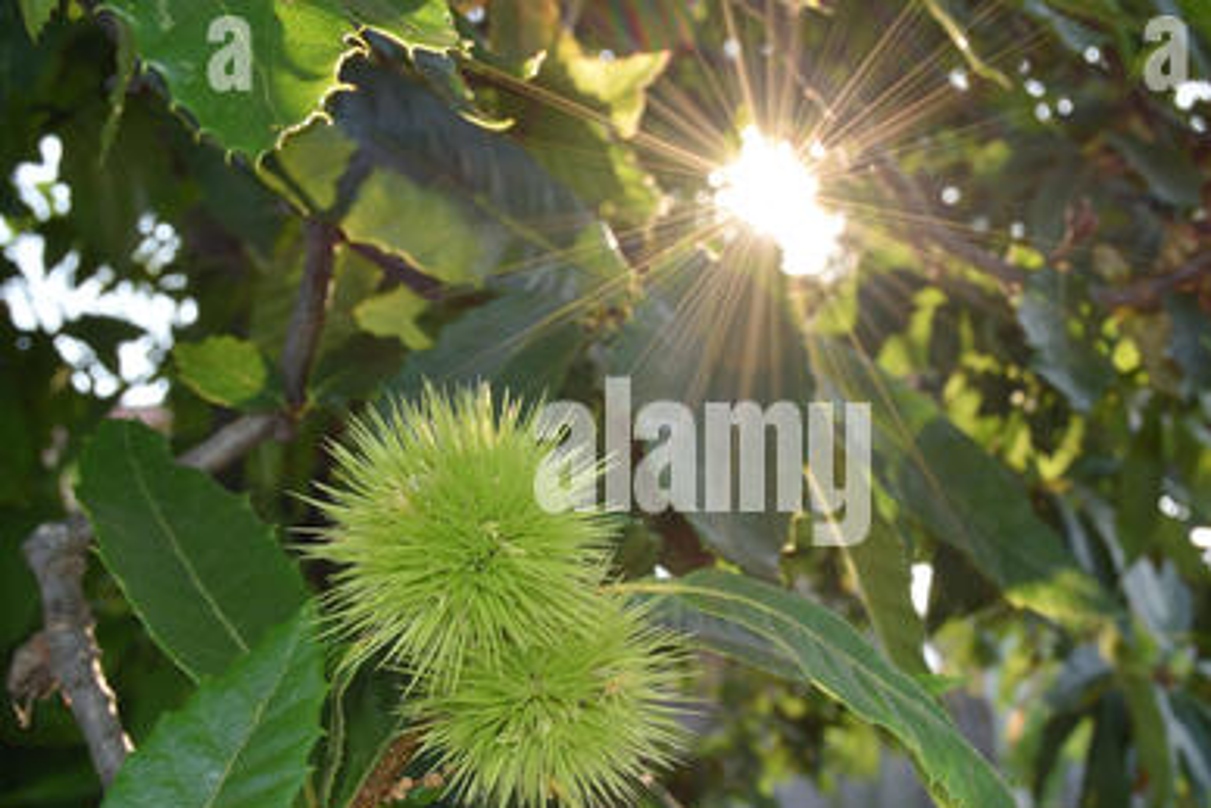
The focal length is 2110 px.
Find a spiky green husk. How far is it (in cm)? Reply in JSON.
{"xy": [451, 538], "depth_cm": 46.4}
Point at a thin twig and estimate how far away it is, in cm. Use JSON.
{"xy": [76, 641], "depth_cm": 57.6}
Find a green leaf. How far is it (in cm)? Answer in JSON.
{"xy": [894, 715], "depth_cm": 46.4}
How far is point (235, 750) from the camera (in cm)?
45.5
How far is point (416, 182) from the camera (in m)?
0.61
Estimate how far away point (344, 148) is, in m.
0.61
